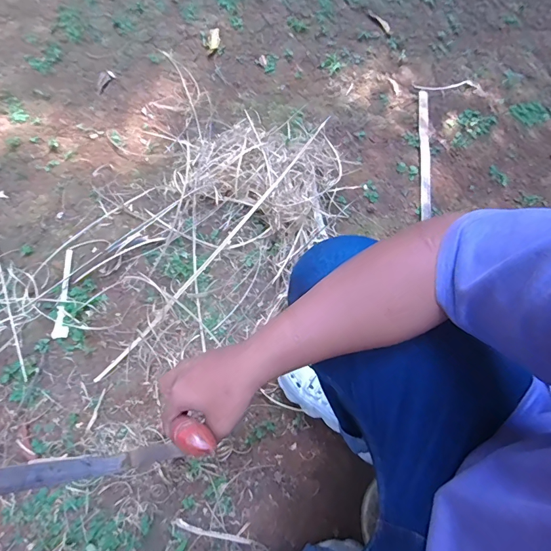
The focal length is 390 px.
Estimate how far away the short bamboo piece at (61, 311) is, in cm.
85.4
